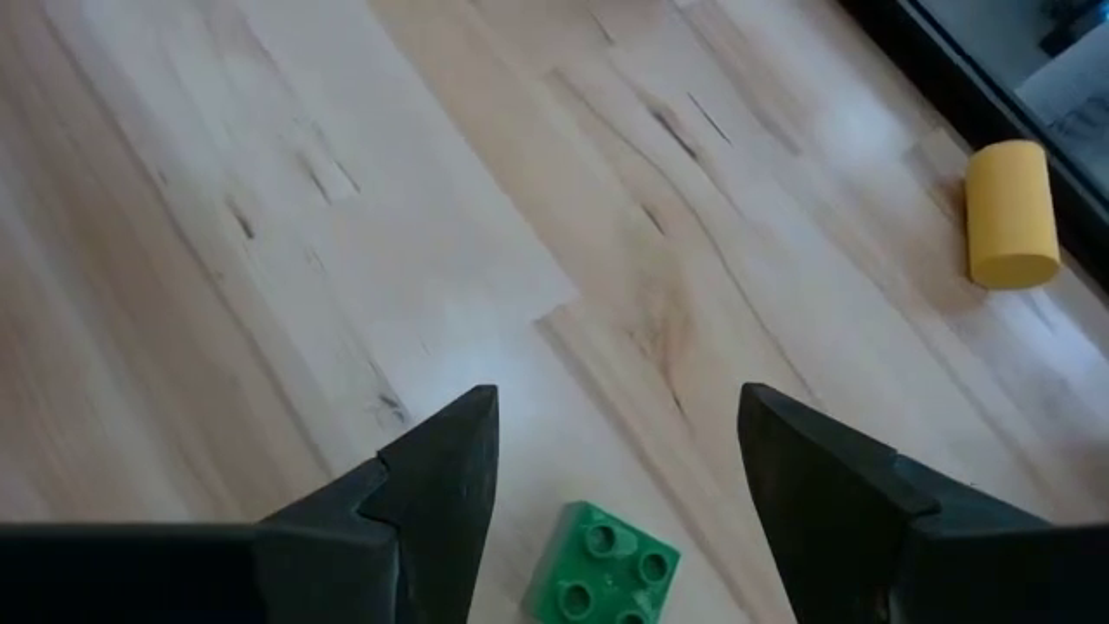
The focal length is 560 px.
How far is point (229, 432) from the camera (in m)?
0.156
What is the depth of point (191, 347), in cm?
16.1
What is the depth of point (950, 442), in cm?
21.4
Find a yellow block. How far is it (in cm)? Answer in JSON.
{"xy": [1009, 212], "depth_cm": 23.6}
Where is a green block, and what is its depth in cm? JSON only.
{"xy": [605, 564], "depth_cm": 15.1}
